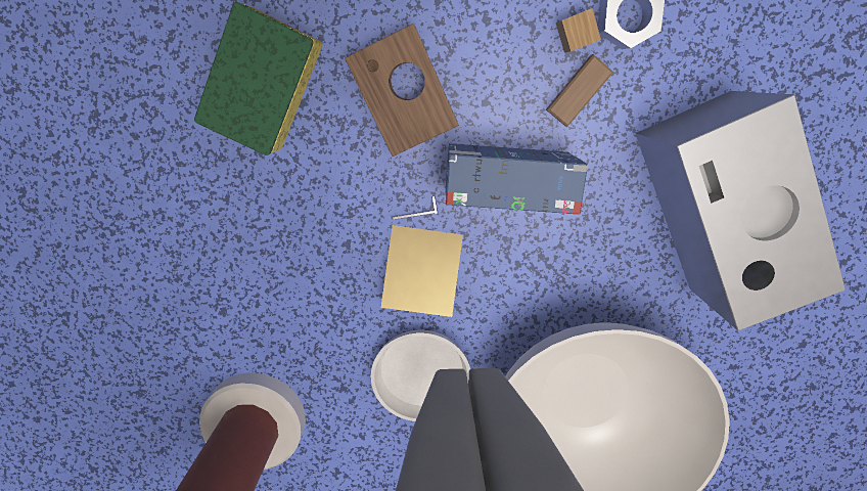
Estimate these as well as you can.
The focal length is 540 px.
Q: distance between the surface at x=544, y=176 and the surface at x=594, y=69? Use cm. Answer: 10 cm
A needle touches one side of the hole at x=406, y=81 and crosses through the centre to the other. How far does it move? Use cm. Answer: 3 cm
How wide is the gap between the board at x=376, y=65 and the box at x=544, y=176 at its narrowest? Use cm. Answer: 1 cm
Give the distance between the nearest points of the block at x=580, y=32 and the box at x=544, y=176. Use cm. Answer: 7 cm
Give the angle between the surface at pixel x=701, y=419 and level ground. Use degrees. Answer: 69 degrees
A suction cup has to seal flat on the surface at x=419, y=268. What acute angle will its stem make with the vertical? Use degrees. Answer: 20 degrees
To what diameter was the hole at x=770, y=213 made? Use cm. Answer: 4 cm
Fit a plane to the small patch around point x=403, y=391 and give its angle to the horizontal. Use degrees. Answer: 0 degrees
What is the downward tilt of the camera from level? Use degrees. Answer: 73 degrees
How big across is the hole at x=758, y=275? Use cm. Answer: 2 cm
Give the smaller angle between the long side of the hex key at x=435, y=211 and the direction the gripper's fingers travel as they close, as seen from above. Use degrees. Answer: 10 degrees
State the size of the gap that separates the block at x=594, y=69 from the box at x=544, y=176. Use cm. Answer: 2 cm
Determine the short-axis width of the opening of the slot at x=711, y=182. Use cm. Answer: 1 cm
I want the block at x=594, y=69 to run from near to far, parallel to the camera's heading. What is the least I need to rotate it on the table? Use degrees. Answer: 35 degrees
